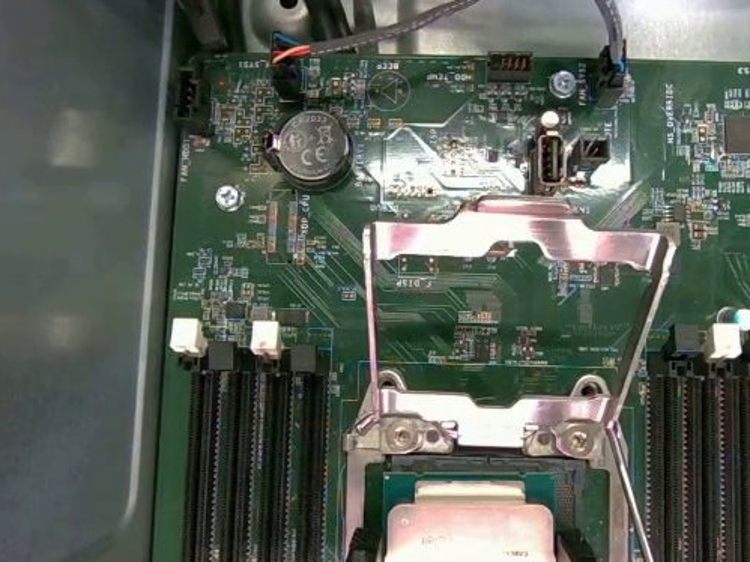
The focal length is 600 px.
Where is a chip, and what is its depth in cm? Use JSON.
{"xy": [741, 128], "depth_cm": 17.0}
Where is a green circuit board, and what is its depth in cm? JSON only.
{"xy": [716, 143], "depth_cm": 17.0}
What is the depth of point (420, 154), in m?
0.17
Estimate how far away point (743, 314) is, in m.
0.16
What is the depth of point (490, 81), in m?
0.17
